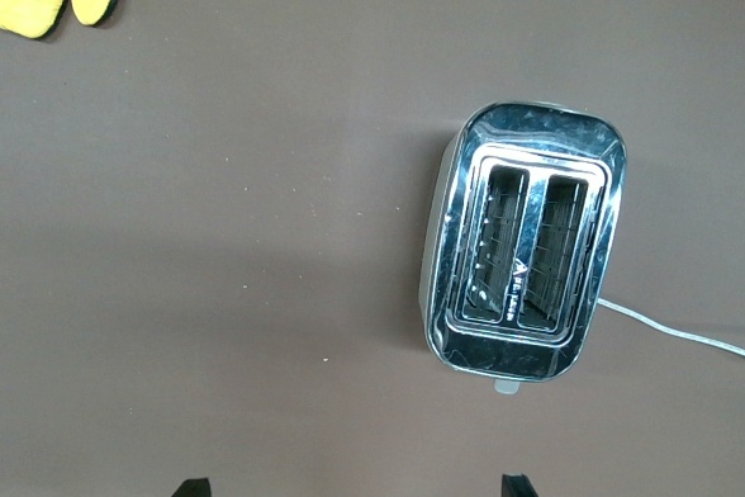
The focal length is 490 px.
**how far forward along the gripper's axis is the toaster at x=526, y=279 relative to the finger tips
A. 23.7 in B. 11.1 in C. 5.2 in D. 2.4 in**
B

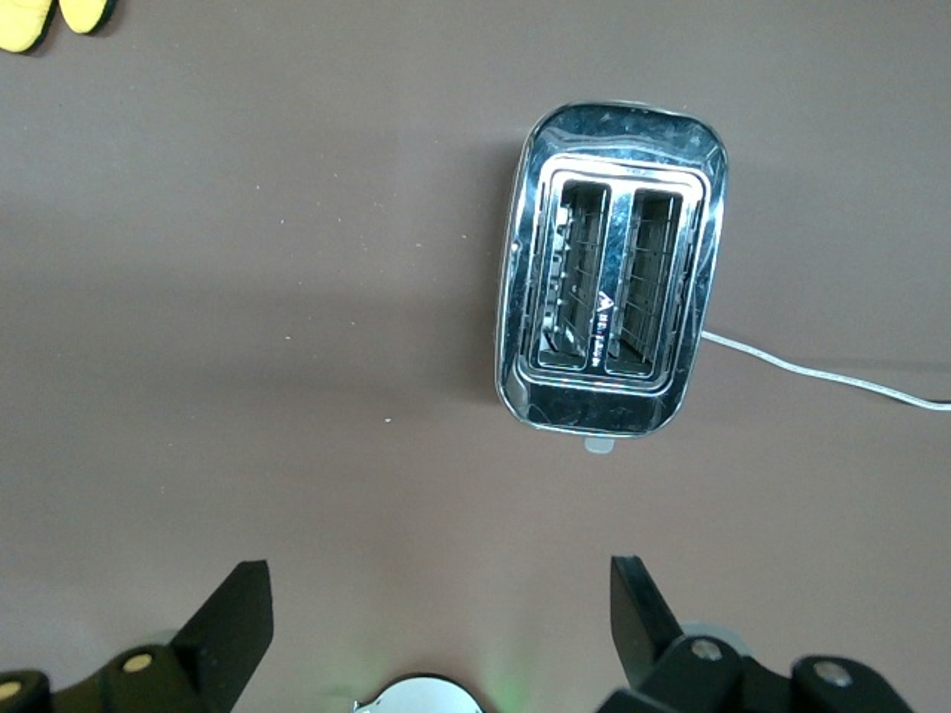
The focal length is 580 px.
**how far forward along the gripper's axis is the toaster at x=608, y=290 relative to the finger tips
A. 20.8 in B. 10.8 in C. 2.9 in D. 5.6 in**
B

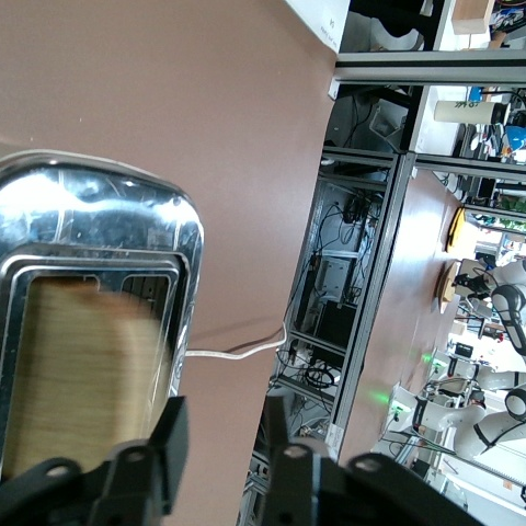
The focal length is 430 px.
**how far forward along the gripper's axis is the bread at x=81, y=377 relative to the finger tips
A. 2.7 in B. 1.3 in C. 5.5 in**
B

